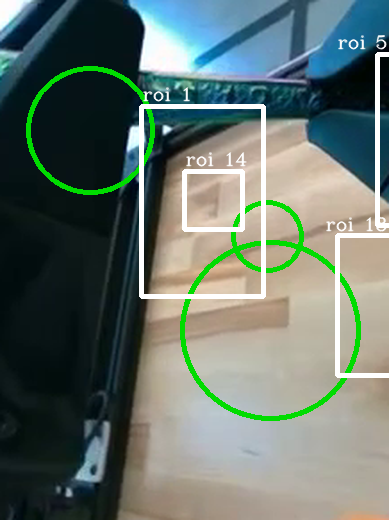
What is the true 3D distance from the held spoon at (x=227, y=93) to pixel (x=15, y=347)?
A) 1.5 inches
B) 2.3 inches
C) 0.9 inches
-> B) 2.3 inches
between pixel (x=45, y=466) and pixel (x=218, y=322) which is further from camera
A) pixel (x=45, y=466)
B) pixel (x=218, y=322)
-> B) pixel (x=218, y=322)
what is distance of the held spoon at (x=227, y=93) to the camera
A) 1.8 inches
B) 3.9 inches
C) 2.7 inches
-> B) 3.9 inches
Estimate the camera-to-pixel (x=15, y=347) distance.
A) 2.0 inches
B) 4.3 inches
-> B) 4.3 inches
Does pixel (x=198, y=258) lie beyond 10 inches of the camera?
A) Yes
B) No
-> A) Yes
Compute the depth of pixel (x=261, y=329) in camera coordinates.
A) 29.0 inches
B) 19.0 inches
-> B) 19.0 inches
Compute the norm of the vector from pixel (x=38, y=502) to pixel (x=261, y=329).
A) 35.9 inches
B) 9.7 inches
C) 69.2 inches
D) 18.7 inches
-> B) 9.7 inches
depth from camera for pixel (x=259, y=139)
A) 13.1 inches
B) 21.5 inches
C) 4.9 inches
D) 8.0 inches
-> B) 21.5 inches
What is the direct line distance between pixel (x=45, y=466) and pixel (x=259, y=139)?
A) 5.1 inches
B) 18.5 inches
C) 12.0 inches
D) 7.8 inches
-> B) 18.5 inches
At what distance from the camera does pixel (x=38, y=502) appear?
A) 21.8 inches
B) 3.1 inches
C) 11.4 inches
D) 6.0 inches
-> A) 21.8 inches
